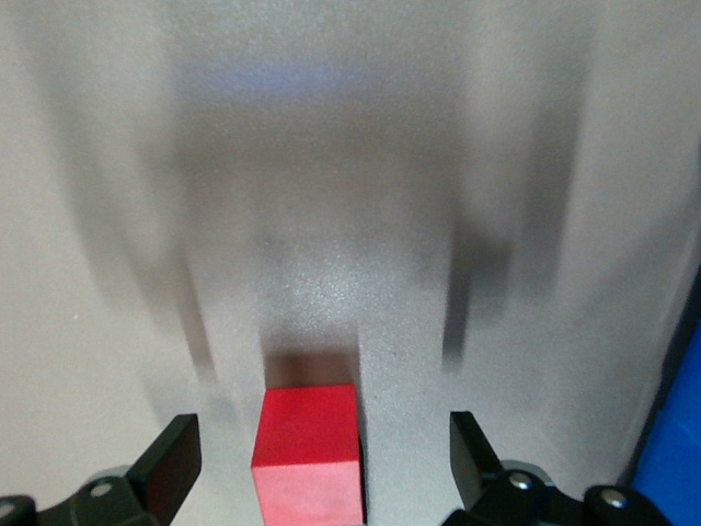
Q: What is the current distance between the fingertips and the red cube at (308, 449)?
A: I'd put it at 2.9 cm.
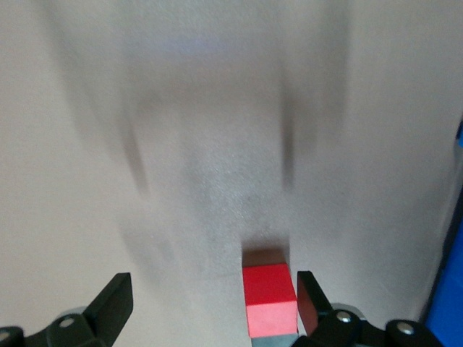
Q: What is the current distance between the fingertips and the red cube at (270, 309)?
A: I'd put it at 4.9 cm.
